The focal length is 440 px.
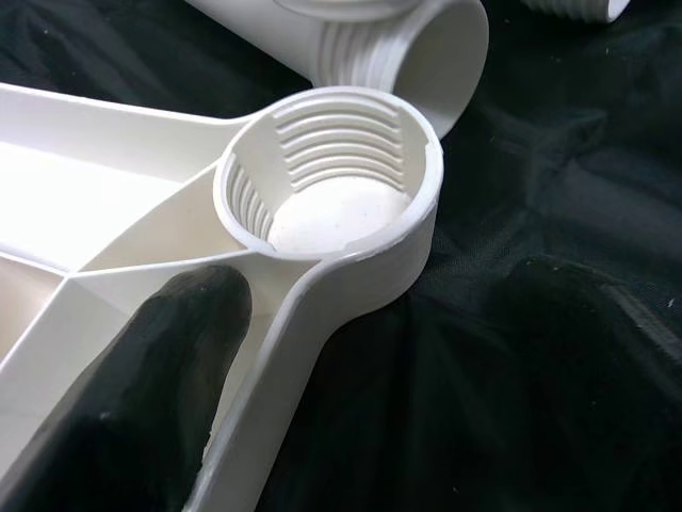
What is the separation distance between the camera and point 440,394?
98 millimetres

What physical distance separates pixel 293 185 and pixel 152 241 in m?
0.043

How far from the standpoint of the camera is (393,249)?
0.091 meters

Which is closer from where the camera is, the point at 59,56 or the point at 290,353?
the point at 290,353

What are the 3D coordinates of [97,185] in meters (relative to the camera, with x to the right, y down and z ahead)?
(-0.094, -0.026, 0.162)

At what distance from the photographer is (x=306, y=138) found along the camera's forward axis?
0.120m

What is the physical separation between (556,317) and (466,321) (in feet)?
0.093

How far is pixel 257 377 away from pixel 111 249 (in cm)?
6.1

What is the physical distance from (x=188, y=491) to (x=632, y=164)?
0.141m

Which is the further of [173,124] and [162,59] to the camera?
[162,59]

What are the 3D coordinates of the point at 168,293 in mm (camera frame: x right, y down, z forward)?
(-31, 7, 75)

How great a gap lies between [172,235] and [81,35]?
0.156 meters

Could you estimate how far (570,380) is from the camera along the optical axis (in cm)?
7.5

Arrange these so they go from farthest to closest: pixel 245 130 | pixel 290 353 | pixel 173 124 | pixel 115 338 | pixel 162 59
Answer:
pixel 162 59 > pixel 173 124 > pixel 245 130 > pixel 290 353 > pixel 115 338

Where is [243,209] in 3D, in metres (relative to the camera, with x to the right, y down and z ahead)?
(-0.026, -0.011, 0.110)

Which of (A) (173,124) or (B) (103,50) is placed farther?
(B) (103,50)

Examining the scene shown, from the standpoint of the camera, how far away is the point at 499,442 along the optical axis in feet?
0.293

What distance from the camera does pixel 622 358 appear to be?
63 mm

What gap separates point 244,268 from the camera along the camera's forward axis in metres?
0.093

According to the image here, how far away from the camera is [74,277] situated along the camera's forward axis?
105mm

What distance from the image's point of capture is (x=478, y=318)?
0.346 ft

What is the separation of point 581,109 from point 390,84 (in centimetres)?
7.1

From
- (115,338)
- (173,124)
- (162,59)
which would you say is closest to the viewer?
(115,338)
